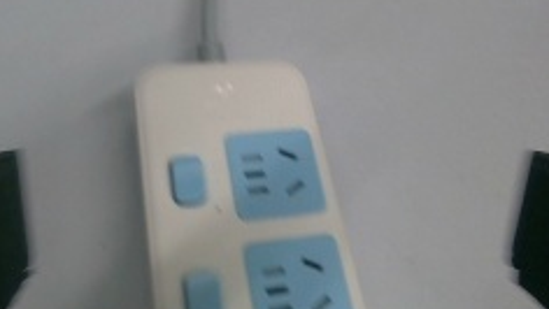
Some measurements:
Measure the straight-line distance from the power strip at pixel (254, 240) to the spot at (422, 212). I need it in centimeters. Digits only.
9.0
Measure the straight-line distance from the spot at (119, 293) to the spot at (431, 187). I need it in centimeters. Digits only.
14.4
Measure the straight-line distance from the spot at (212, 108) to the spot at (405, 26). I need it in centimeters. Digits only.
13.4
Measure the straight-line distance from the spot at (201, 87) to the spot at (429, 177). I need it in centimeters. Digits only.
11.5
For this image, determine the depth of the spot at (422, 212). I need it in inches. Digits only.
9.1
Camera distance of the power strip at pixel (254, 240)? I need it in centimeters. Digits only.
17.7
